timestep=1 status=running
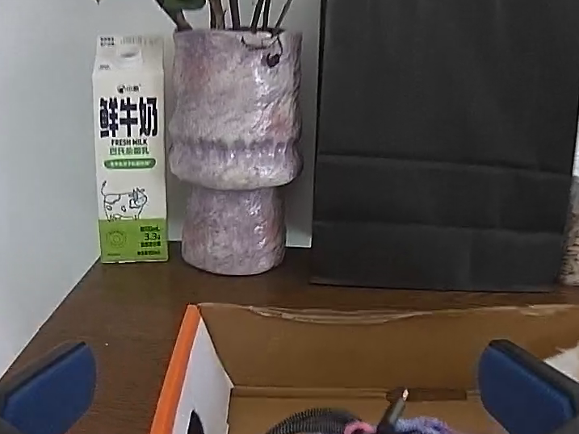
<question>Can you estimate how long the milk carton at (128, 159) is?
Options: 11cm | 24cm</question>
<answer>24cm</answer>
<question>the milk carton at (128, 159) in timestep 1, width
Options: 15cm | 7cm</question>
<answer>7cm</answer>
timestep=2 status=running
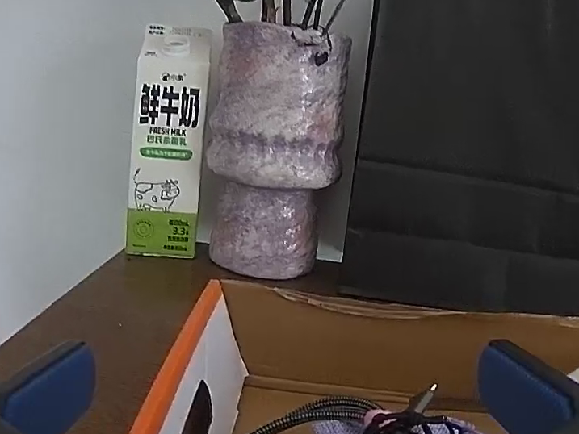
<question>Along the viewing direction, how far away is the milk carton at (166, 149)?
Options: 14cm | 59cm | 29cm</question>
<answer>59cm</answer>
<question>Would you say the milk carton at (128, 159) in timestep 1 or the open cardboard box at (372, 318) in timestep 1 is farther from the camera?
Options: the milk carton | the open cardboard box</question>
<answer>the milk carton</answer>
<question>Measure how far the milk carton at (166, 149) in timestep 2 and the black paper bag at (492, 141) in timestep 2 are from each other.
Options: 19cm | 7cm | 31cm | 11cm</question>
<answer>31cm</answer>
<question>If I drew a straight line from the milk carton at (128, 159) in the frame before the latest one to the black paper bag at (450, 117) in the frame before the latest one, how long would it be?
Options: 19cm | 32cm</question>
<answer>32cm</answer>
